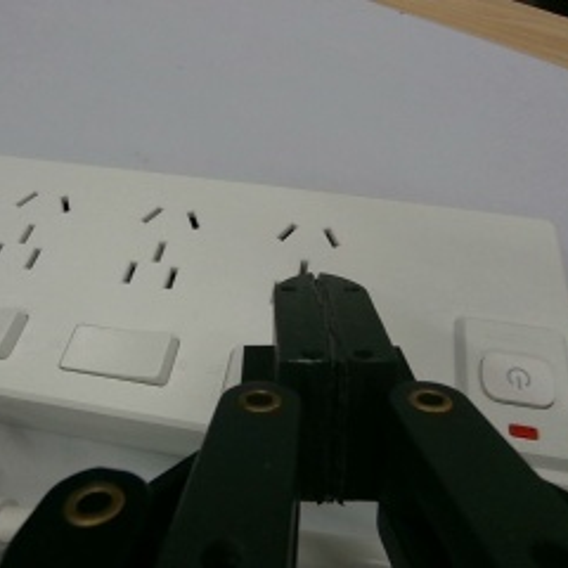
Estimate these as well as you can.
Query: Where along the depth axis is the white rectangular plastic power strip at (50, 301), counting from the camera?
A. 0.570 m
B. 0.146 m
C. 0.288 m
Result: B
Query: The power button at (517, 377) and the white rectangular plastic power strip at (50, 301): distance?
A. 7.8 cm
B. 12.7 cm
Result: B
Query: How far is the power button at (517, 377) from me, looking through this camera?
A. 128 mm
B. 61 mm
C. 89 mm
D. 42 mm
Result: A
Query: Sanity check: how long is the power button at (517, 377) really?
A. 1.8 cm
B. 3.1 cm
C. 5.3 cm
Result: A
